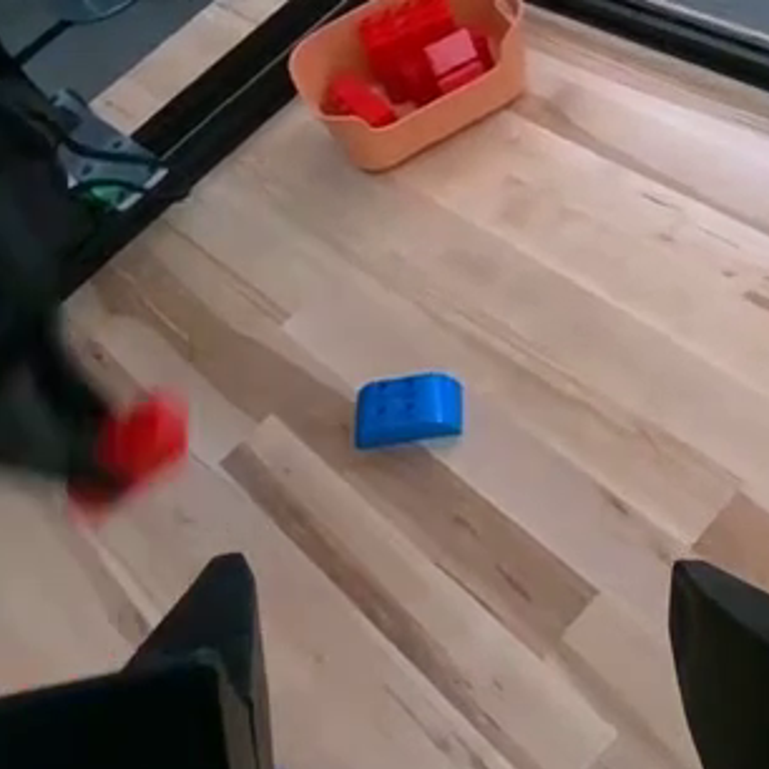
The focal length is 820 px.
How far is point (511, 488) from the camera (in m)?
0.44
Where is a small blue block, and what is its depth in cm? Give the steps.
Position in the image: (410, 405)
Edges: (356, 417), (460, 400)
Apparent size = √((460 - 356)² + (417 - 400)²) = 105 px
Physical size ≈ 6.0 cm
Depth = focal length · physical size / apparent size = 820 · 6.0 / 105 = 46.9 cm
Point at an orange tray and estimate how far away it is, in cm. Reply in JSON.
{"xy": [327, 54], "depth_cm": 57.6}
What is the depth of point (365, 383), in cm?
49.4
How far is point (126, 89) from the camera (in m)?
0.71
